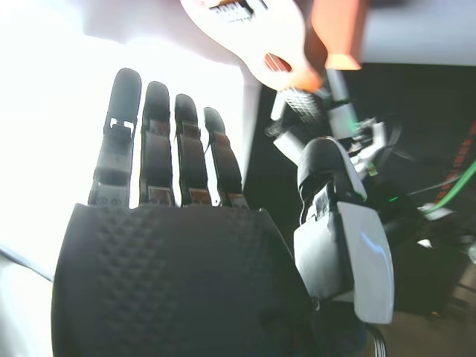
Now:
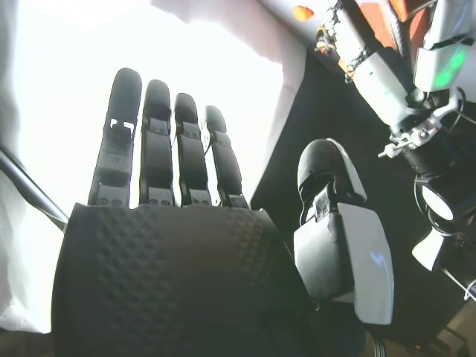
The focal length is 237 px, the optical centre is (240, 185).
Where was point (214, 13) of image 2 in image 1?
[155, 29]
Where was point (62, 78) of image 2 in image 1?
[8, 127]
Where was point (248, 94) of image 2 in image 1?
[210, 102]
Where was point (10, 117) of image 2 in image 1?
out of view
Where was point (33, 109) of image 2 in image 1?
out of view
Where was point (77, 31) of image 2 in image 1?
[13, 76]
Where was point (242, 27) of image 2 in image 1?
[187, 37]
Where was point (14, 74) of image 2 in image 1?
out of view
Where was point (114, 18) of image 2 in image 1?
[49, 55]
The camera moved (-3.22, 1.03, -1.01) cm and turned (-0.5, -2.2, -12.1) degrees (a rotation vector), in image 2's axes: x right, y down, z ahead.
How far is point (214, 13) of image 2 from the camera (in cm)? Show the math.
In image 1: (155, 29)
Lens distortion: too large to triangulate
Depth by eye ≈ 51.4 cm
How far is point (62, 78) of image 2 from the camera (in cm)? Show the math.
In image 1: (8, 127)
Lens distortion: too large to triangulate
Depth by eye ≈ 39.9 cm
